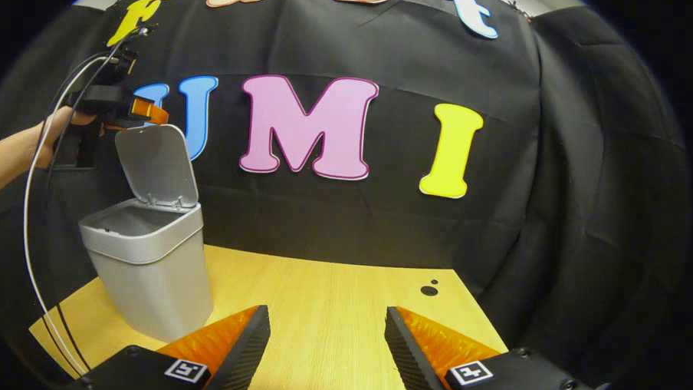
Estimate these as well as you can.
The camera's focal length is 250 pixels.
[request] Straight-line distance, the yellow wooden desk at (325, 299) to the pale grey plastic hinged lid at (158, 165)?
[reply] 53 centimetres
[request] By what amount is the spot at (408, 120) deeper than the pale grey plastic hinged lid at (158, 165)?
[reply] 27 centimetres
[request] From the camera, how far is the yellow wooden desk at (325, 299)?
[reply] 58 centimetres
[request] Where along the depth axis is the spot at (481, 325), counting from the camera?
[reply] 51 centimetres
